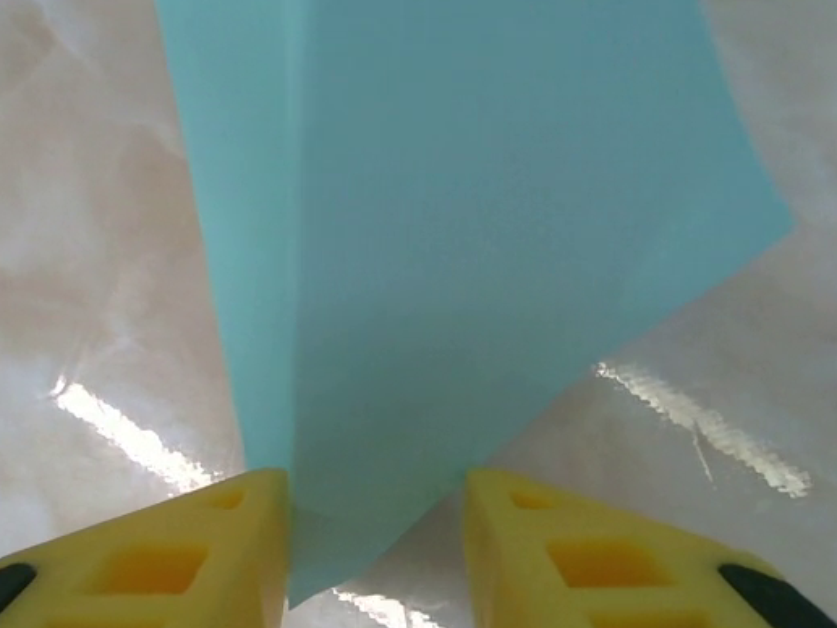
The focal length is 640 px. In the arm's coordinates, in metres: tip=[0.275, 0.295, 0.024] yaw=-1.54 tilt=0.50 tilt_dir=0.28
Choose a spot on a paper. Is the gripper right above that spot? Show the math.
Paper: at (471, 106)
Where the gripper would land: (390, 468)
Offset right in the picture ≈ 0.015 m
Offset up in the picture ≈ 0.062 m
Picture right, in the arm's axes = (cos(yaw), sin(yaw)) = (cos(-1.54), sin(-1.54)) = (0.031, -1.000)
Picture up, in the arm's axes = (-sin(yaw), cos(yaw)) = (1.000, 0.031)
Move = offset right * picture right + offset up * picture up = 0.015 * (0.031, -1.000) + 0.062 * (1.000, 0.031) = (0.062, -0.013) m
Target = tip + move = (0.275, 0.295) + (0.062, -0.013) = (0.337, 0.282) m
Distance to move = sqrt(0.062^2 + (-0.013)^2) = 0.063 m
Lined up (within 0.02 m)? 0.063 >= 0.02, so no
